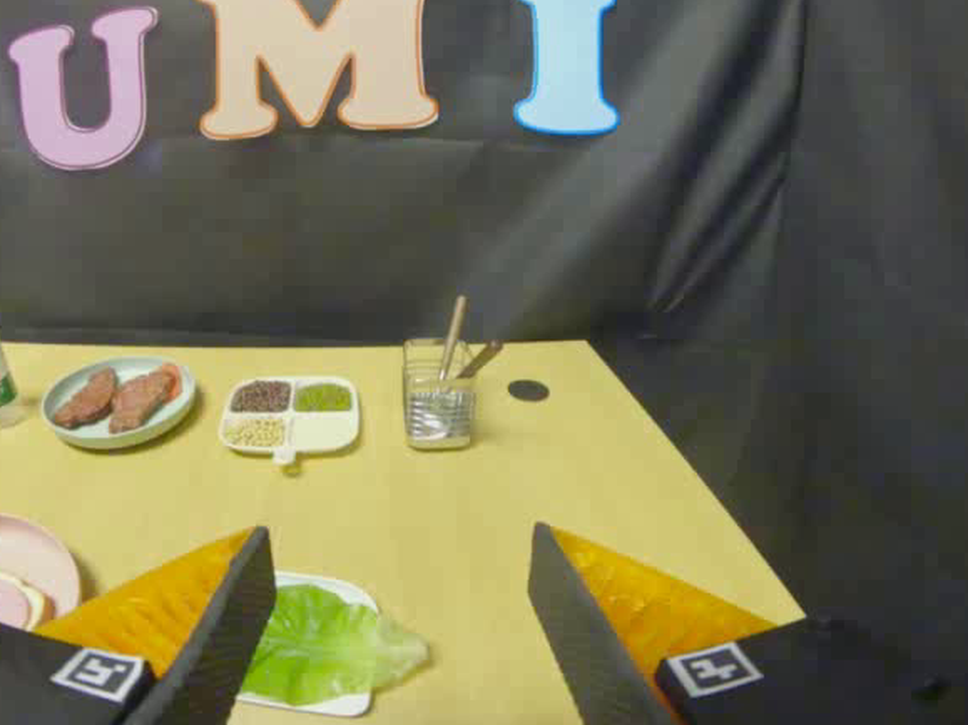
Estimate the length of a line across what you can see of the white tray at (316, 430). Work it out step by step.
Real size ≈ 16.7 cm
Edge pixels: (221, 418), (360, 422)
Apparent size = sqrt((360 - 221)^2 + (422 - 418)^2) = 139 px
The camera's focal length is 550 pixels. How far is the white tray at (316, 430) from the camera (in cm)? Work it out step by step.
Depth = focal length * real size / apparent size = 550 * 16.7 / 139 = 66.1 cm
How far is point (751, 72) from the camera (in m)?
0.702
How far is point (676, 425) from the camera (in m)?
0.975
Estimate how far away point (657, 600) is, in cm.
9.5
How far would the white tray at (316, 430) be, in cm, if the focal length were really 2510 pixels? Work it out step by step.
Depth = focal length * real size / apparent size = 2510 * 16.7 / 139 = 301.6 cm
